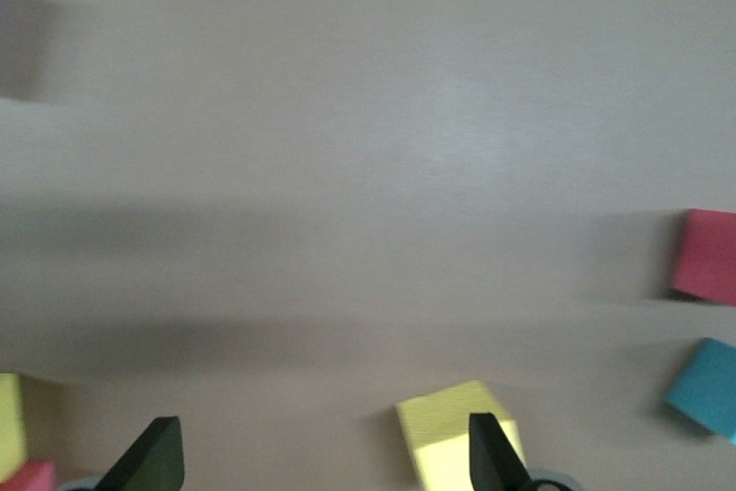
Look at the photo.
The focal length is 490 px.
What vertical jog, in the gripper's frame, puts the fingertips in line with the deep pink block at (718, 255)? 3.4 centimetres up
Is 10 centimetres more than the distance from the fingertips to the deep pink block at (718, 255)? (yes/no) No
